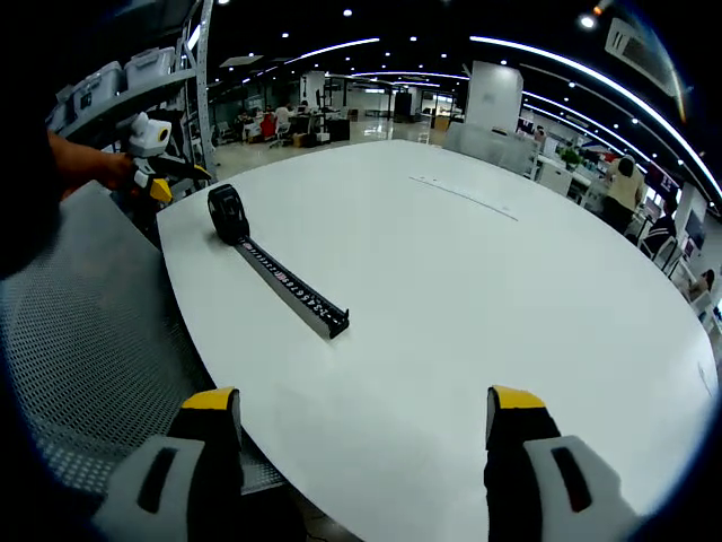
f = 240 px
Weighing the point at (271, 155) against the point at (458, 218) for camera distance, the nearer is the point at (458, 218).
Taking the point at (445, 390) as the reference, the point at (500, 239) is farther away by 18.9 centimeters.
The point at (278, 318) is at a depth of 23.4 centimeters.
Measured from the camera, the point at (536, 236) is 40.0 centimeters away.
The photo places the point at (417, 288) at a depth of 27.5 centimeters.
